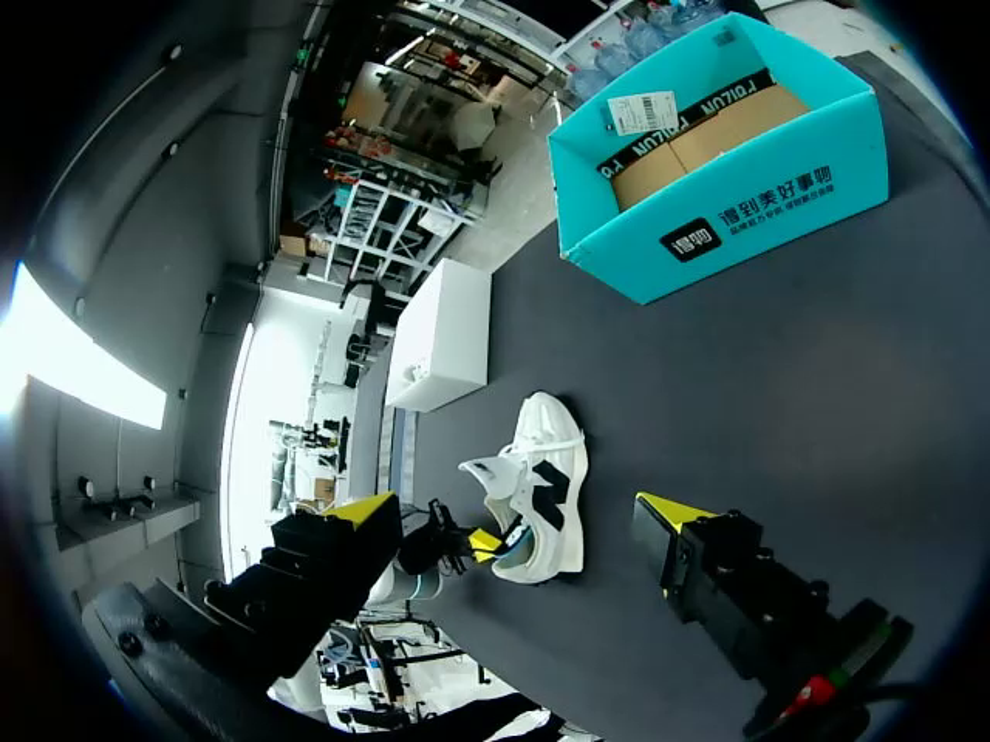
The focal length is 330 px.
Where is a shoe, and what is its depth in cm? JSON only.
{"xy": [534, 478], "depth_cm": 42.8}
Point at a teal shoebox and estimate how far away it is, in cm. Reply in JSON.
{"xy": [692, 220], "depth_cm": 25.8}
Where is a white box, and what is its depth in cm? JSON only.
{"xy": [441, 331], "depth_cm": 68.5}
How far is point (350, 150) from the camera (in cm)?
225.9
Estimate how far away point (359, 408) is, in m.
2.32
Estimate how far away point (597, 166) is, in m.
0.47
